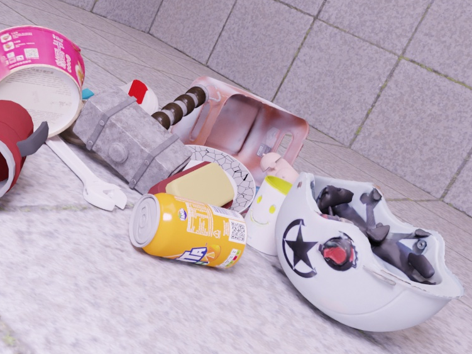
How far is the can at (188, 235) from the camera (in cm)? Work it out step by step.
Opposite edges: (130, 215), (245, 244)
Real size ≈ 15.3 cm
Apparent size = √((245 - 130)² + (244 - 215)²) = 119 px
Focal length ≈ 580 px
Distance from the camera = focal length · real size / apparent size = 580 · 15.3 / 119 = 74.6 cm
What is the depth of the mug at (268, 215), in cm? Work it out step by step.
Opposite edges: (274, 176), (258, 251)
Real size ≈ 12.5 cm
Apparent size = √((274 - 258)² + (251 - 176)²) = 77 px
Distance from the camera = focal length · real size / apparent size = 580 · 12.5 / 77 = 94.2 cm
